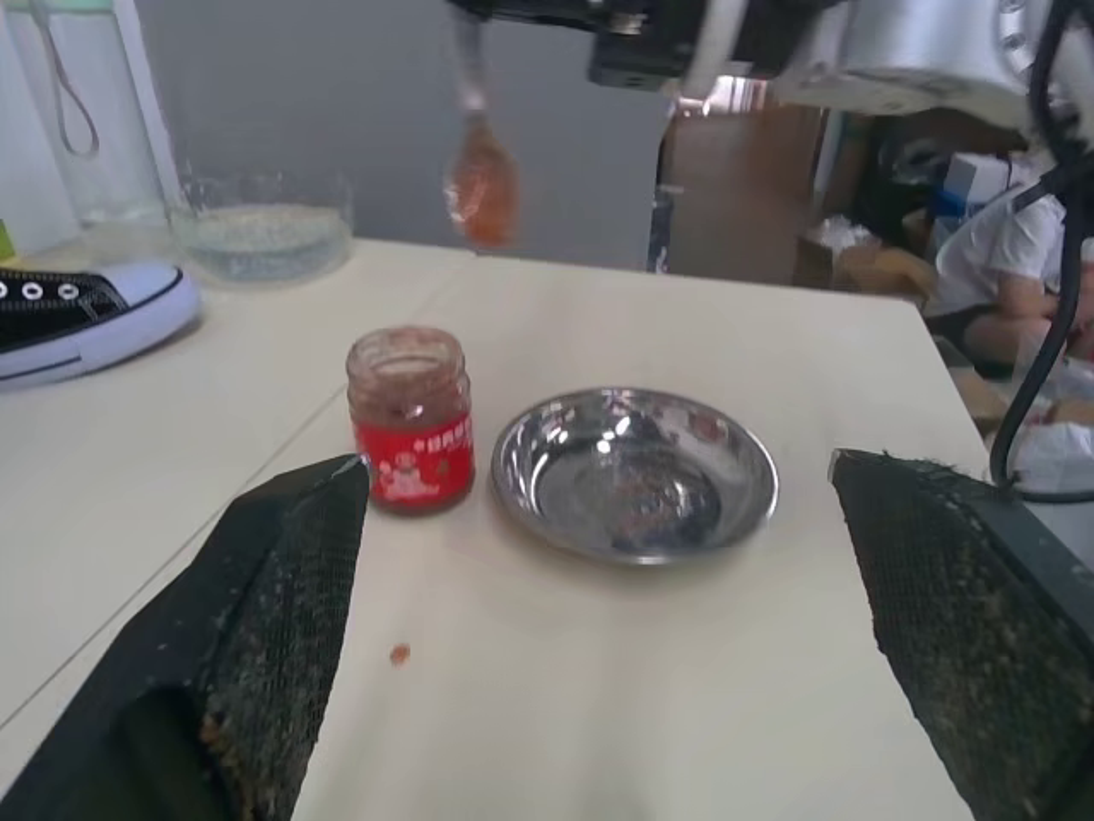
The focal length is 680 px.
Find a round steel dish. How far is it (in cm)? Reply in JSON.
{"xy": [621, 474], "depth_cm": 36.4}
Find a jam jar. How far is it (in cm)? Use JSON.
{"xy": [407, 375], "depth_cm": 29.9}
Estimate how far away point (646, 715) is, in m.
0.250
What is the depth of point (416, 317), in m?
0.548
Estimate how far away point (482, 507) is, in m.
0.346
